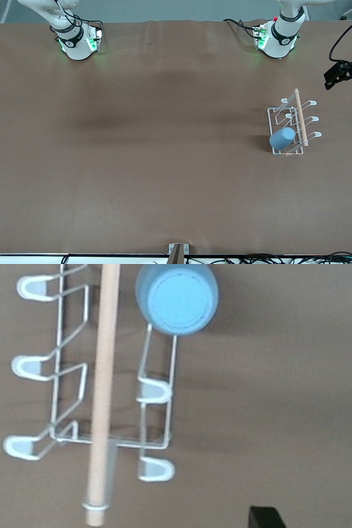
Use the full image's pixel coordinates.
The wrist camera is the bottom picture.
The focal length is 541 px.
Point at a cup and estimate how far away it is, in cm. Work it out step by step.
Location: (178, 291)
Endpoints: (141, 310), (213, 274)
Apparent span = √((213 - 141)² + (310 - 274)²) = 80 px
True span ≈ 6.5 cm
Depth = focal length · true span / apparent span = 541 · 6.5 / 80 = 44.0 cm
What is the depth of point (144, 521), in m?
0.638
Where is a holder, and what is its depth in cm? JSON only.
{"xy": [105, 370], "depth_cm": 42.7}
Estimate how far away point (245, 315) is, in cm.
59.0
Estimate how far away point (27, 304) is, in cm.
60.2
